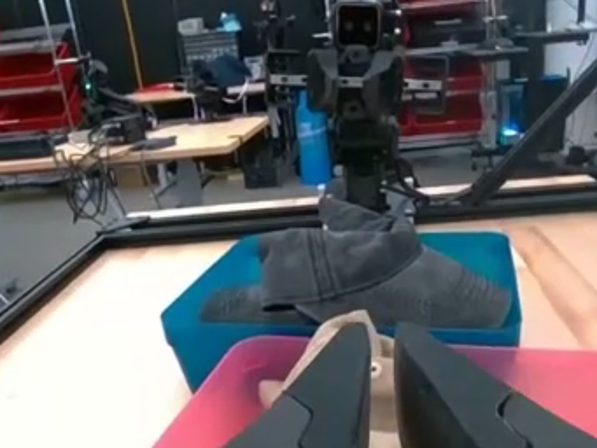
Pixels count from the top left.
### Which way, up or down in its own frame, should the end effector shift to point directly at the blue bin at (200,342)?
It's down.

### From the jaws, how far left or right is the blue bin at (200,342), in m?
Best guess: 0.107 m left.

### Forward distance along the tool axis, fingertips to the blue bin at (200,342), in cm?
26.7 cm forward.

